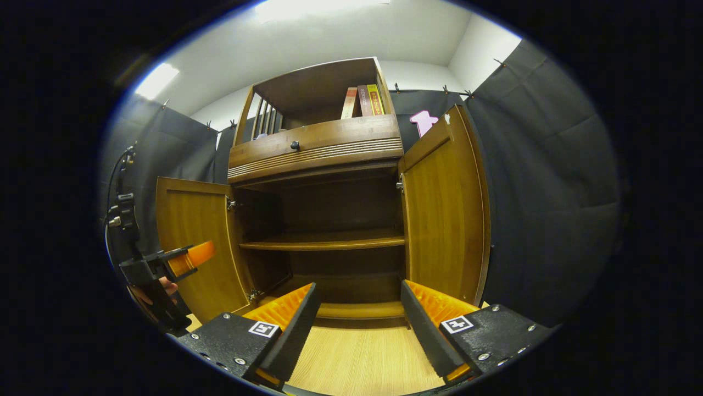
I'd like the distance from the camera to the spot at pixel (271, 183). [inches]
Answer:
21.3 inches
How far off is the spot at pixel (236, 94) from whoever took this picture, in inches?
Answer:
50.2 inches
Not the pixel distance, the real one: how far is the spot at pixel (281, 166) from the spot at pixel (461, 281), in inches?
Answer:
20.0 inches
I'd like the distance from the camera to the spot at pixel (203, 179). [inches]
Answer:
40.2 inches
